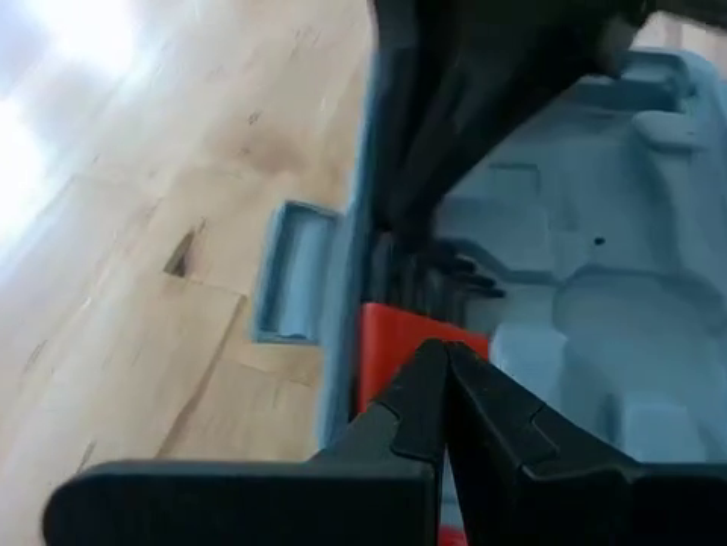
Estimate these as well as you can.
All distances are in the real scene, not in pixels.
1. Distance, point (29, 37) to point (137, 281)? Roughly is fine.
Roughly 0.14 metres
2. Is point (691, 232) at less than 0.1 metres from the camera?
No
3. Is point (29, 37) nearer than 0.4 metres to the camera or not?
Yes
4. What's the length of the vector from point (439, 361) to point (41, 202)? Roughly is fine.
Roughly 0.16 metres
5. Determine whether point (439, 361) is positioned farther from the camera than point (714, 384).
No
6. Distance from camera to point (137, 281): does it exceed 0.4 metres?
No
